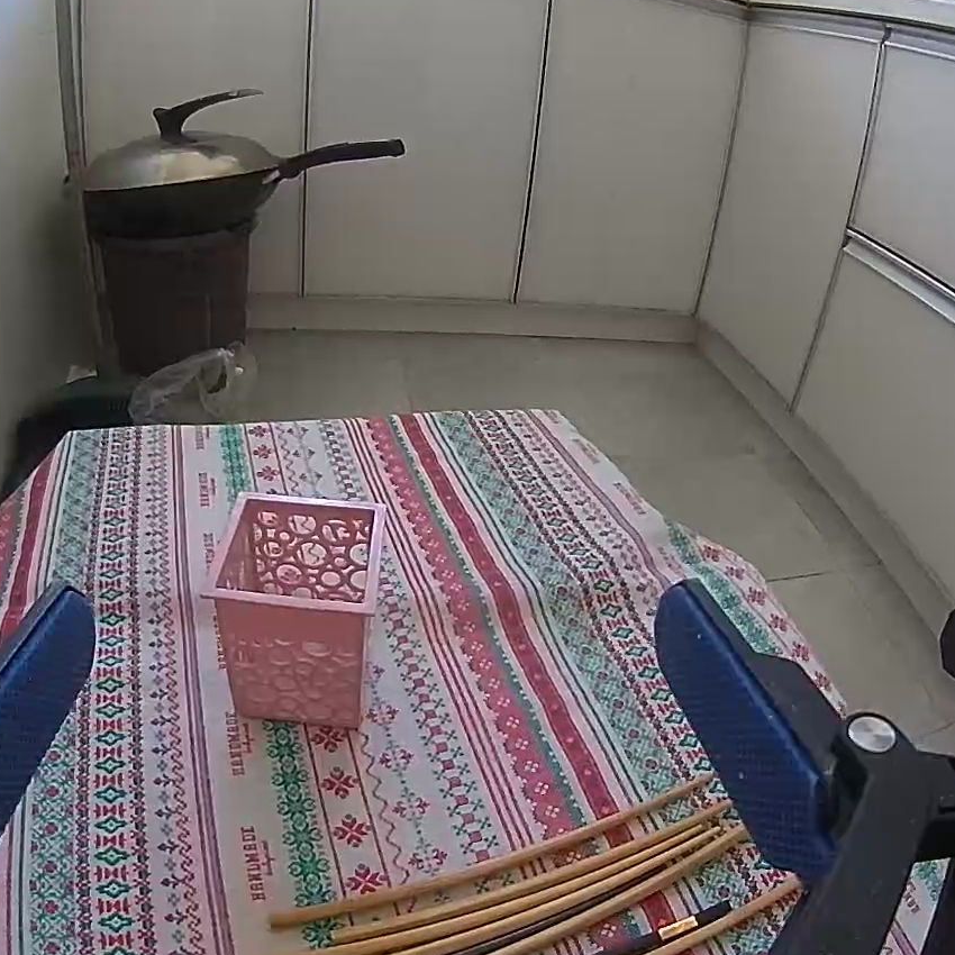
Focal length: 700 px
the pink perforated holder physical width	3 inches
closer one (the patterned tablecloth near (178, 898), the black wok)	the patterned tablecloth
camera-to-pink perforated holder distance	11 inches
